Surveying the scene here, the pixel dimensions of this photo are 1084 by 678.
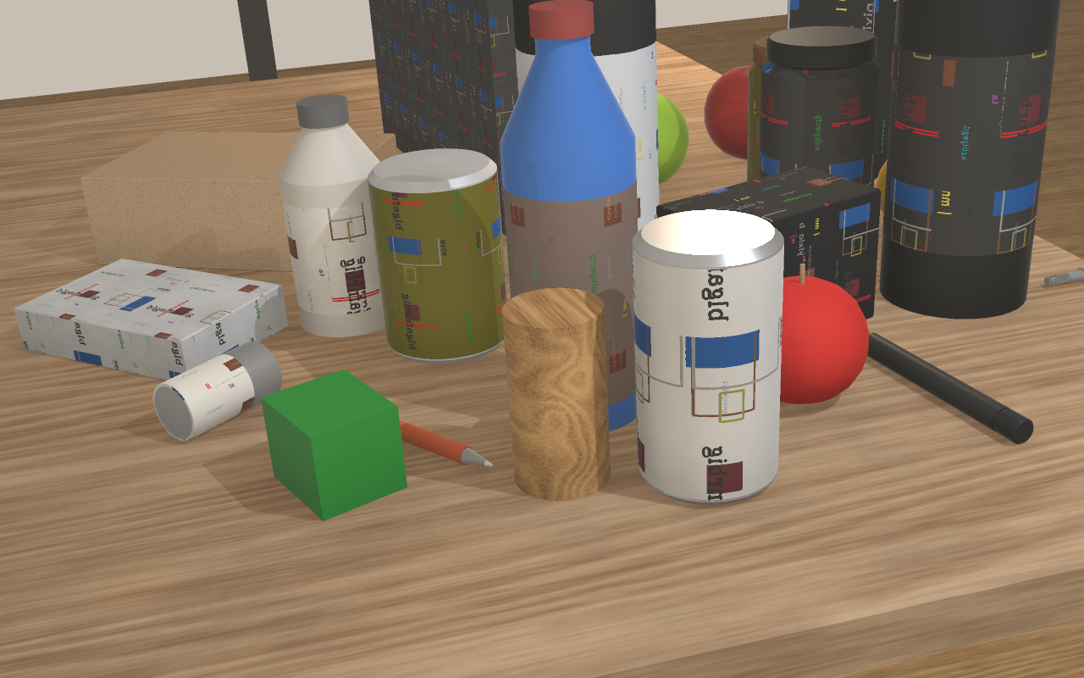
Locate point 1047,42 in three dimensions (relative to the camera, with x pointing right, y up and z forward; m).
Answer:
(0.277, 0.162, 0.671)

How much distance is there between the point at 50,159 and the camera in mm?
1179

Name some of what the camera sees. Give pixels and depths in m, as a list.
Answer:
- bottle [331,222]: 0.724 m

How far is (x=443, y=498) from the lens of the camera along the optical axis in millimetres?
578

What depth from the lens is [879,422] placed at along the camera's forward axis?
620mm

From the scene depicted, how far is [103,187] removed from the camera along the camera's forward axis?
0.871 metres

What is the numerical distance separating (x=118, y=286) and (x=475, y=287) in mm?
244

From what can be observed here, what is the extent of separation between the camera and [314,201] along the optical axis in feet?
2.361

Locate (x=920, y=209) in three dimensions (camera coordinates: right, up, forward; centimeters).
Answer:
(22.1, 7.5, 71.4)

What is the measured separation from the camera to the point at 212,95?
1.397 metres

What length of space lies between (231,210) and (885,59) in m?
0.506

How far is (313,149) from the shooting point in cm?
71.9

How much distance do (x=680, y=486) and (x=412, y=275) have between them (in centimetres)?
21.6

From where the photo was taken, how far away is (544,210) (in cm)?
57.7

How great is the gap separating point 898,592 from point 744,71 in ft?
2.021

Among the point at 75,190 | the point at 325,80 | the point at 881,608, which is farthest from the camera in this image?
the point at 325,80

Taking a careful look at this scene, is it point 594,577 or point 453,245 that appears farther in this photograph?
point 453,245

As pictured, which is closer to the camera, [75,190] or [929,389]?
[929,389]
